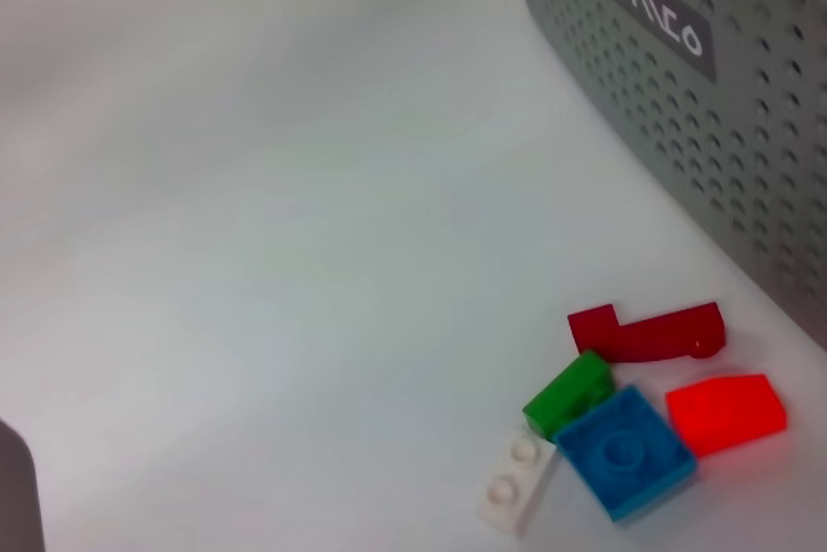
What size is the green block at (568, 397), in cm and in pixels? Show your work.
True span ≈ 3.2 cm
Edge pixels: (532, 428), (607, 366)
Apparent span = √((607 - 532)² + (428 - 366)²) = 97 px
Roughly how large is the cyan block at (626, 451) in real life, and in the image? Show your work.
True span ≈ 3.2 cm
Edge pixels: (594, 409), (659, 495)
Apparent span = √((659 - 594)² + (495 - 409)²) = 108 px
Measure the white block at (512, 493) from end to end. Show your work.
True span ≈ 3.3 cm
Edge pixels: (496, 528), (540, 439)
Apparent span = √((540 - 496)² + (528 - 439)²) = 99 px
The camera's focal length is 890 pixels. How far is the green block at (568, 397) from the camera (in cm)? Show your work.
Distance = focal length · true span / apparent span = 890 · 3.2 / 97 = 29.4 cm
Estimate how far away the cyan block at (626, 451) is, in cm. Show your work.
Distance = focal length · true span / apparent span = 890 · 3.2 / 108 = 26.4 cm
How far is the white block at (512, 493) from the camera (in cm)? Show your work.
Distance = focal length · true span / apparent span = 890 · 3.3 / 99 = 29.7 cm
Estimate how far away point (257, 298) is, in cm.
38.6
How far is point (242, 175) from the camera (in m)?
0.433
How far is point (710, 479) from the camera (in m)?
0.276
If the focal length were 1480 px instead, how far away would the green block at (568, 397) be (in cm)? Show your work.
Distance = focal length · true span / apparent span = 1480 · 3.2 / 97 = 48.8 cm
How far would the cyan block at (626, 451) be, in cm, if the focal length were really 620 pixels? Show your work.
Distance = focal length · true span / apparent span = 620 · 3.2 / 108 = 18.4 cm
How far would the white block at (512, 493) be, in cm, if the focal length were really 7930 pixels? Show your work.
Distance = focal length · true span / apparent span = 7930 · 3.3 / 99 = 264.3 cm
